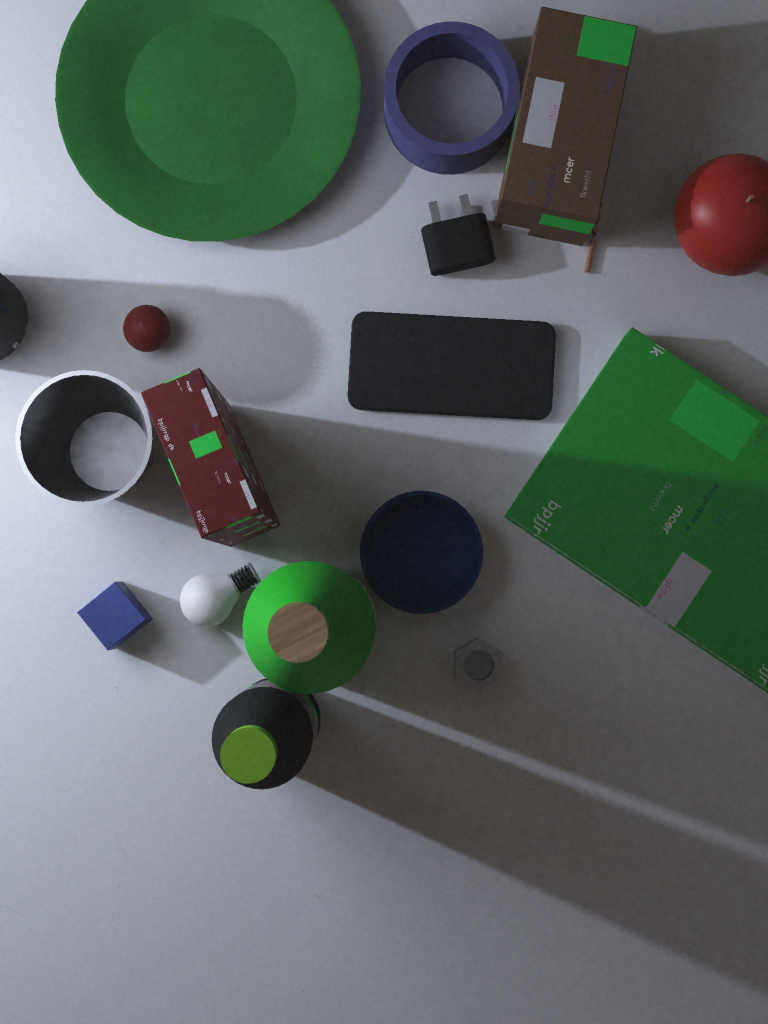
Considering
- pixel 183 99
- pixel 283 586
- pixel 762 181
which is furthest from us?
pixel 183 99

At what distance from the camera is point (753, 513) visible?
103.4cm

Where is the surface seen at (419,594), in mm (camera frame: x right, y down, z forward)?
(24, 57, 1051)

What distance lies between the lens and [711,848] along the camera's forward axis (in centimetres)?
105.0

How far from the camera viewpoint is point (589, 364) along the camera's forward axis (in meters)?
1.07

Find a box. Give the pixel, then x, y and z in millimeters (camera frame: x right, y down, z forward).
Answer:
(564, 126), at (118, -252, 995)

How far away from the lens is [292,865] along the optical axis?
3.441ft

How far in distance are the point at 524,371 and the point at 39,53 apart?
1.347 ft

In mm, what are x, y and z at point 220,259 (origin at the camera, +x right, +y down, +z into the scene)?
(-115, -177, 1071)

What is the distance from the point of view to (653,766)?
3.453 feet

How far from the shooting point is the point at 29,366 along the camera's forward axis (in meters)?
1.07

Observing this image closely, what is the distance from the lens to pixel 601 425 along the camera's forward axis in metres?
1.04

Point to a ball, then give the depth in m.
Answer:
(146, 328), 1.036 m

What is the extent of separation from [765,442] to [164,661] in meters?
0.44

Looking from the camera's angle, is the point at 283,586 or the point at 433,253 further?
the point at 433,253

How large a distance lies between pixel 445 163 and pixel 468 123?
49 mm

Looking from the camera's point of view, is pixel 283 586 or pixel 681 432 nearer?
pixel 283 586

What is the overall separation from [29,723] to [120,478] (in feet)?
0.59

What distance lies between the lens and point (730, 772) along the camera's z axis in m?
1.05
